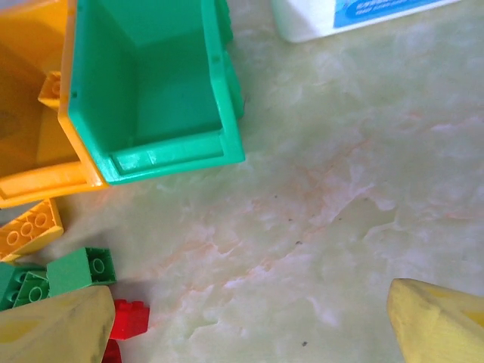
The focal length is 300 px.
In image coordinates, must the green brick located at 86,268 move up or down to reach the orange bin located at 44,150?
up
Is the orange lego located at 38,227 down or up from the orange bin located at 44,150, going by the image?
down
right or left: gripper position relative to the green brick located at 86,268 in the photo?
right
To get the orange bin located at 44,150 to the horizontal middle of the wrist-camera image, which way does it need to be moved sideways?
right
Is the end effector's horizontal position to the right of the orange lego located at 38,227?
yes
